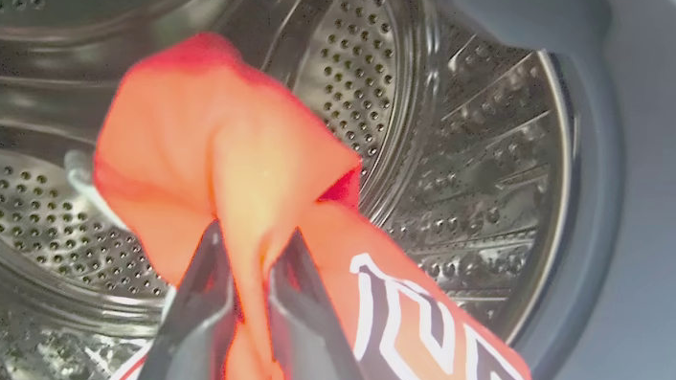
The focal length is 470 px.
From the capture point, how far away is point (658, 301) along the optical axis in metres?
0.220

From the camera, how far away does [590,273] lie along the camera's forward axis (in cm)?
26.1

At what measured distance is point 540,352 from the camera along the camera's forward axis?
282mm

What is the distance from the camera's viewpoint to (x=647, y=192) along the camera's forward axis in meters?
0.212

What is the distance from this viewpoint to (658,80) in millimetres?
164

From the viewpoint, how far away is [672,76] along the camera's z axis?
156 millimetres

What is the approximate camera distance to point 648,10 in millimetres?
131

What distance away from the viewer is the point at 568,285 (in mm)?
274

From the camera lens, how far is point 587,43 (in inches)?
6.91
